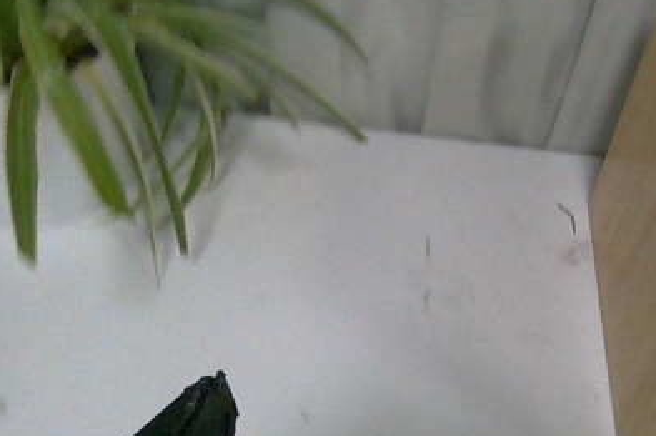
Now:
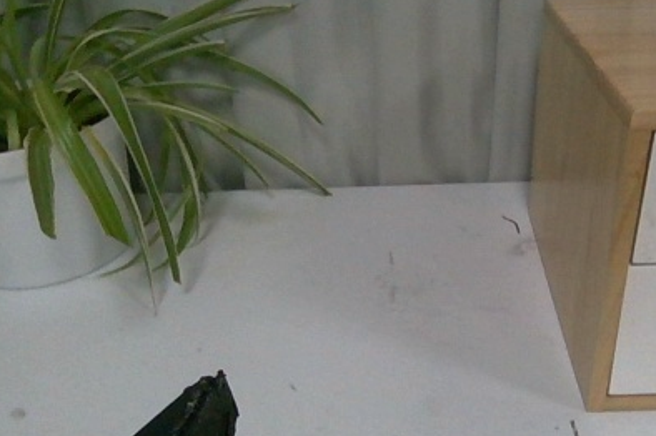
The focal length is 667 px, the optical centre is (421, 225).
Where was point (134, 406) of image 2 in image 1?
[126, 416]
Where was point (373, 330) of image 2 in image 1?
[400, 347]
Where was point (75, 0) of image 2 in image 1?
out of view
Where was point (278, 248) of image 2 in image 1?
[301, 211]
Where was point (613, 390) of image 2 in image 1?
out of view
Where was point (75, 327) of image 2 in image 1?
[66, 291]
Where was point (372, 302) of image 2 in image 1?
[401, 306]
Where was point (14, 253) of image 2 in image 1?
out of view
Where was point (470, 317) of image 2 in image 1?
[509, 345]
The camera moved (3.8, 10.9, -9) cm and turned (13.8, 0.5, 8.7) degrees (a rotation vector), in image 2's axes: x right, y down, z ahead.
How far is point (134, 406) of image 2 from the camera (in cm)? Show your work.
Same point in image 1: (126, 416)
Lens distortion: small
With the camera's turn undone = (126, 416) rotated by (-13.8, -0.5, -8.7) degrees = (133, 658)
Parallax in y = 658 - 406 = 252 px
Pixels from centre = 658 - 225 = 433 px
Depth = (focal length * move down - pixels from centre * move ahead) / parallax = (667 * 10.9 - 433 * (-9)) / 252 = (7270.3 - (-3897)) / 252 = 11167.3 / 252 = 44.3 cm
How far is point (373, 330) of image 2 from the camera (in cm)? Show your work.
Same point in image 1: (400, 347)
Lens distortion: small
With the camera's turn undone = (400, 347) rotated by (-13.8, -0.5, -8.7) degrees = (425, 526)
Parallax in y = 526 - 330 = 196 px
Pixels from centre = 526 - 225 = 301 px
Depth = (focal length * move down - pixels from centre * move ahead) / parallax = (667 * 10.9 - 301 * (-9)) / 196 = (7270.3 - (-2709)) / 196 = 9979.3 / 196 = 50.9 cm
